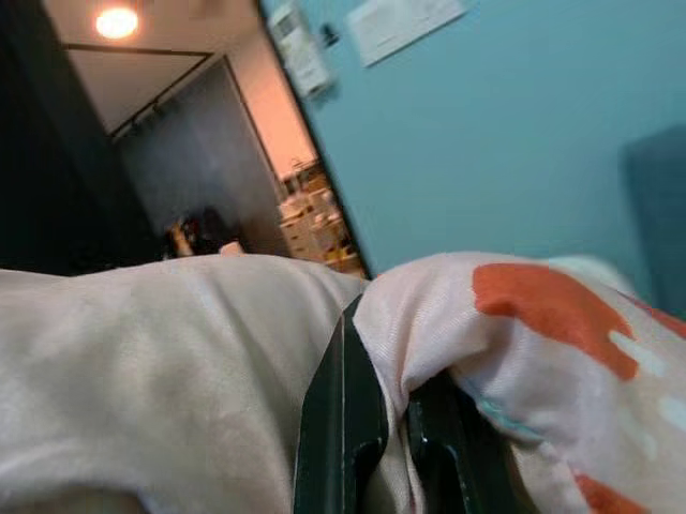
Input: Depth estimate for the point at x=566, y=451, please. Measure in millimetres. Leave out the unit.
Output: 66
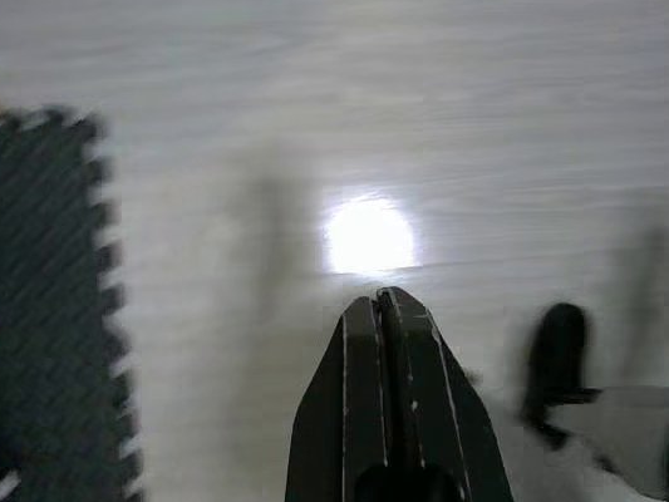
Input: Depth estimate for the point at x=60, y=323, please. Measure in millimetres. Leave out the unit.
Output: 685
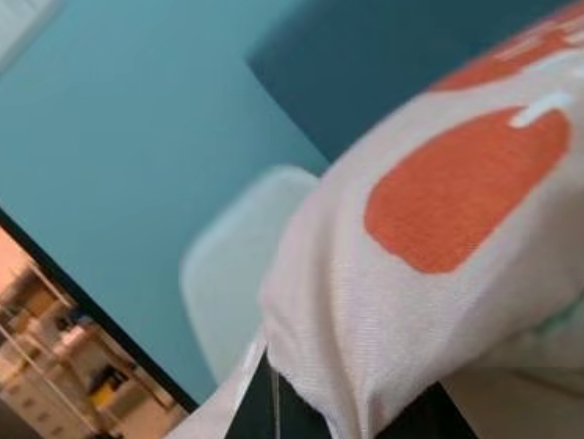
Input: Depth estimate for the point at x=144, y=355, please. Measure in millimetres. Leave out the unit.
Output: 1020
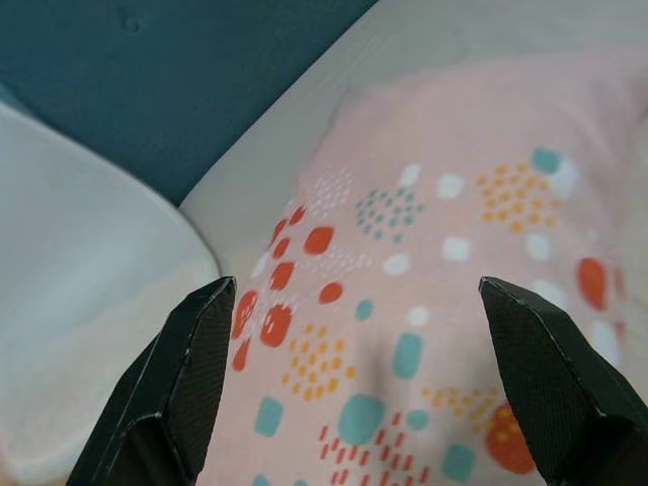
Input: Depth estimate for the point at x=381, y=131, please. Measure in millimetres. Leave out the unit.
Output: 416
